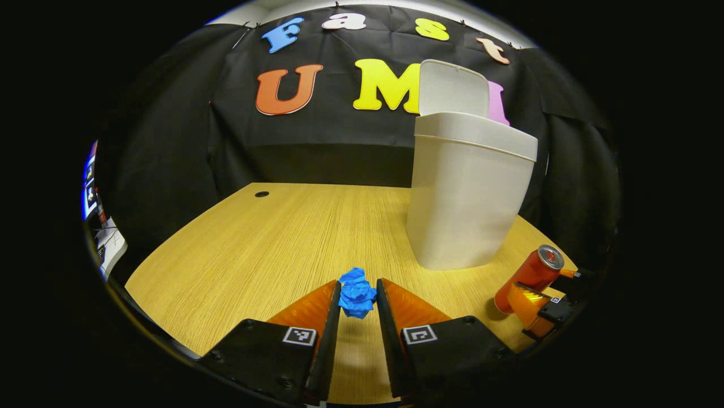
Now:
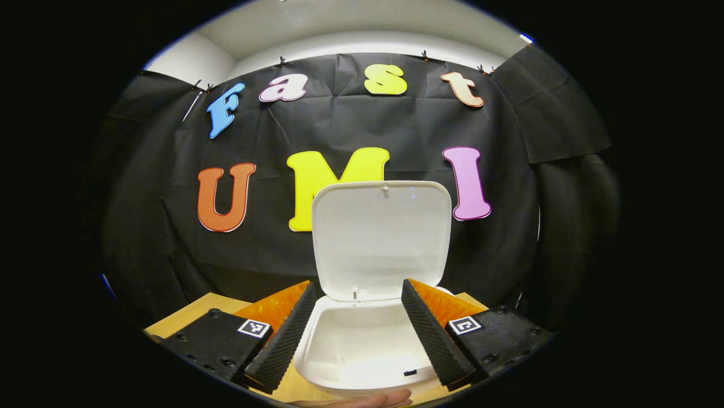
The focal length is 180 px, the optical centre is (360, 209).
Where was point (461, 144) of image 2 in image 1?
[489, 80]
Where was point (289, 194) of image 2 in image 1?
[355, 84]
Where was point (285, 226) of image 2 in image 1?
[349, 105]
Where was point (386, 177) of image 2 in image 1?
hidden
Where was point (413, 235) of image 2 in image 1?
[470, 96]
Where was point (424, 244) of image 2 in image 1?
[475, 103]
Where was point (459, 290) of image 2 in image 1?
hidden
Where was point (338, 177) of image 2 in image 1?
[398, 77]
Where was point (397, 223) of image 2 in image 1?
[462, 88]
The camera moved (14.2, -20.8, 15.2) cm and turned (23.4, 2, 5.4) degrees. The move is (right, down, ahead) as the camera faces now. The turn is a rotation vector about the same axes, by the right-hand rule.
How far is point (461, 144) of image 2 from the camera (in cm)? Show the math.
Same point in image 1: (489, 80)
Lens distortion: too large to triangulate
Depth by eye ≈ 55.4 cm
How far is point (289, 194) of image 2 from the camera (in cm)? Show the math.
Same point in image 1: (355, 84)
Lens distortion: too large to triangulate
Depth by eye ≈ 52.7 cm
